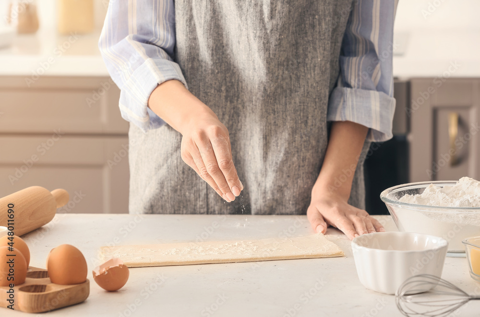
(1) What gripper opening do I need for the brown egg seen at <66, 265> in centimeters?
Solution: 4.8
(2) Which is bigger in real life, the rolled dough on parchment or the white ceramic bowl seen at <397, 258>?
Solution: rolled dough on parchment
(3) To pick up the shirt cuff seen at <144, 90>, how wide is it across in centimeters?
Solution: 11.9
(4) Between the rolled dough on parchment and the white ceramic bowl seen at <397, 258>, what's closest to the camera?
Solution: white ceramic bowl
